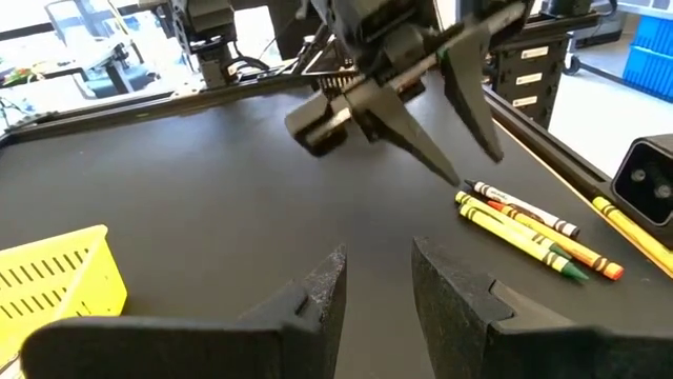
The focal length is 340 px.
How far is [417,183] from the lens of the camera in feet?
1.009

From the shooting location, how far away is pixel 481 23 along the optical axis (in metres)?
0.209

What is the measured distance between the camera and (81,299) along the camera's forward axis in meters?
0.193

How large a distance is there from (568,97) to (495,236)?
2.291 metres

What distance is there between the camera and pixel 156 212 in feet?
1.112

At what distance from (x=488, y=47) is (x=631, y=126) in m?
2.031

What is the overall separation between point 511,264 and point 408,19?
0.554 feet

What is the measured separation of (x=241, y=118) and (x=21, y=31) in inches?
131.78

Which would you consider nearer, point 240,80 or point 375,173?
point 375,173

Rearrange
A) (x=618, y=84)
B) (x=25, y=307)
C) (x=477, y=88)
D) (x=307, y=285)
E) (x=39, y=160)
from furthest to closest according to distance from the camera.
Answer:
1. (x=618, y=84)
2. (x=39, y=160)
3. (x=25, y=307)
4. (x=477, y=88)
5. (x=307, y=285)

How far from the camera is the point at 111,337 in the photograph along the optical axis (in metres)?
0.035

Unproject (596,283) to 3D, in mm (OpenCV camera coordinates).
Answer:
(153, 54, 200)

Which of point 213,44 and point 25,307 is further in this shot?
point 213,44

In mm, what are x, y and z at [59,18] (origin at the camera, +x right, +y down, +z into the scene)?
(-2126, -1322, 2559)

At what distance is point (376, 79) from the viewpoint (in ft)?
0.719

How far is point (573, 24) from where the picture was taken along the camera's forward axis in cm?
55.4

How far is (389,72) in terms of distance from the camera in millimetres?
217
